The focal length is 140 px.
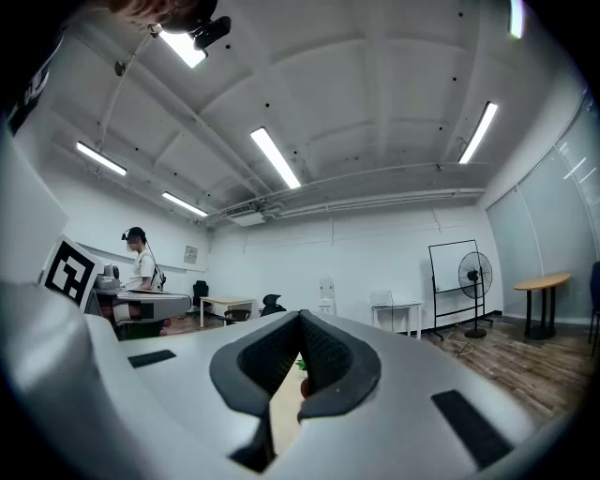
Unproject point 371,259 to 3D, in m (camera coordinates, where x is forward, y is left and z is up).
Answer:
(2.688, -1.422, -0.367)

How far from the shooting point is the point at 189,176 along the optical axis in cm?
255.6

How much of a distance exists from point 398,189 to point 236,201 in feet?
13.29

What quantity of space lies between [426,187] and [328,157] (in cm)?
232.2

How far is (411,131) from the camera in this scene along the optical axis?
1.88 m

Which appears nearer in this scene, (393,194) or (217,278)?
(393,194)

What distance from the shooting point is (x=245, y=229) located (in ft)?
13.33

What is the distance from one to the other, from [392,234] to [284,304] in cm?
279.2

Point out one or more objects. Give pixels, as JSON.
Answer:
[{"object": "green plant", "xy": [298, 363]}]

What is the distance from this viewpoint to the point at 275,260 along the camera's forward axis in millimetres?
3413

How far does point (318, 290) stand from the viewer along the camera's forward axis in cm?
287.4

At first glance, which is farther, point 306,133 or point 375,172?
point 375,172

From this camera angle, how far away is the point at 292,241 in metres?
3.41

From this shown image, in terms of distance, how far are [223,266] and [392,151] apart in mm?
5329

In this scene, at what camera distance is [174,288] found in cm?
312.2

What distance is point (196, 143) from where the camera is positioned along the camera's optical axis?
6.200 feet

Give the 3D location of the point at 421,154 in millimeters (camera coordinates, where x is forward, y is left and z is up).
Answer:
(2285, -2666, 1940)

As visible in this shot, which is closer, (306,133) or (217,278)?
(306,133)
